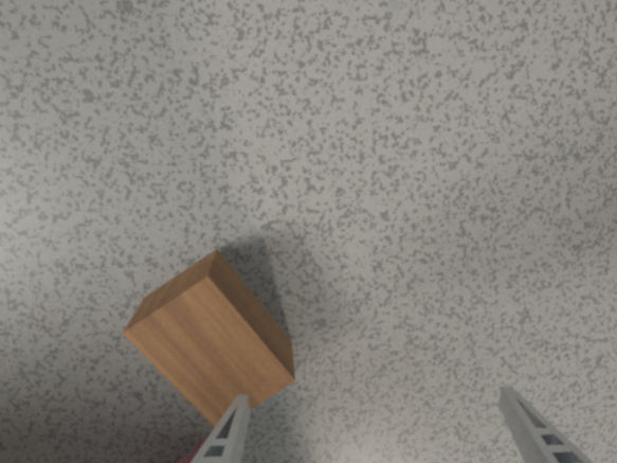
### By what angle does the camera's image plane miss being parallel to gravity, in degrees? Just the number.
72

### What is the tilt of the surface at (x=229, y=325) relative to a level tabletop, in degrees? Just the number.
0

